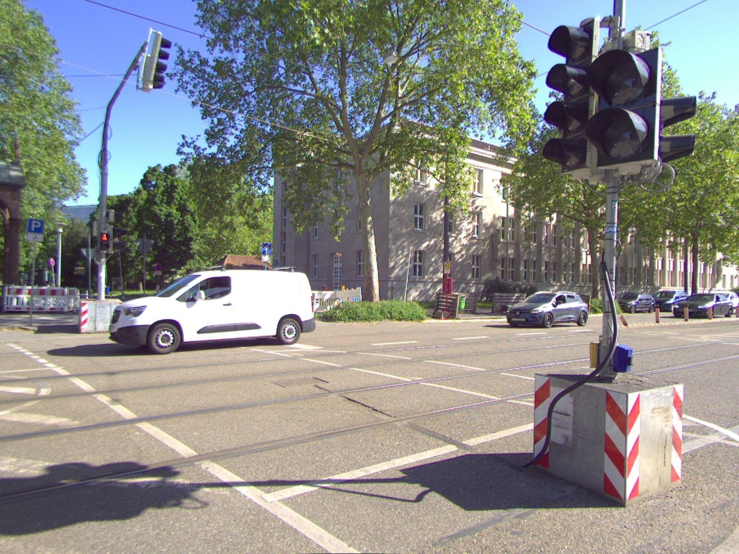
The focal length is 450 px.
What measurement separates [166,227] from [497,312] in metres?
37.9

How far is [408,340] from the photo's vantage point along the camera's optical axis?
11972 millimetres

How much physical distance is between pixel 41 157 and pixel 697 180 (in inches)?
1590

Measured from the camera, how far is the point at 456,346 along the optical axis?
11087 mm

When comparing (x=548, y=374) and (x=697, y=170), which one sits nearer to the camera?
(x=548, y=374)

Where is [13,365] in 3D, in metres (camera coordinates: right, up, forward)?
(-6.26, -1.49, 7.72)

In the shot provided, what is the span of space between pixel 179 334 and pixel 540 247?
4053cm

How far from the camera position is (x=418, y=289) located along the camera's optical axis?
3493 centimetres

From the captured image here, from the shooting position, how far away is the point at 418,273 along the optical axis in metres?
35.3

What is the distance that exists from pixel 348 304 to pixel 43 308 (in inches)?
499

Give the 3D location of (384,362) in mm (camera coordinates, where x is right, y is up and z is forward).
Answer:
(287, -1578, 8749)

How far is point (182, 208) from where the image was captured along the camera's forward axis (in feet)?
162

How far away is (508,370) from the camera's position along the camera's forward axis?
8.24 metres

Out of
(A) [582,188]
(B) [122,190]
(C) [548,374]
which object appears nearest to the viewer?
(A) [582,188]

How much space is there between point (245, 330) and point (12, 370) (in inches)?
175

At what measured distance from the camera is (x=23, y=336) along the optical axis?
1244 centimetres

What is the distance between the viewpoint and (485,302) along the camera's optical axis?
32.1 metres

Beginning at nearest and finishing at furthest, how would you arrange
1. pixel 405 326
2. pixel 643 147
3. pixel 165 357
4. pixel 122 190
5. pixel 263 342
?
pixel 643 147 → pixel 165 357 → pixel 263 342 → pixel 405 326 → pixel 122 190

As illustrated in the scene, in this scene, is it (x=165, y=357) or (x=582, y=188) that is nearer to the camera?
(x=582, y=188)

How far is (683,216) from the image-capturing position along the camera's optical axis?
38.7 meters

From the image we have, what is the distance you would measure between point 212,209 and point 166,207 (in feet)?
99.5

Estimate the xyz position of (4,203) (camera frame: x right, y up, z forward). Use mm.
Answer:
(-16711, 3239, 20190)

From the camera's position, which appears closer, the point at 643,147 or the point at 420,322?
the point at 643,147
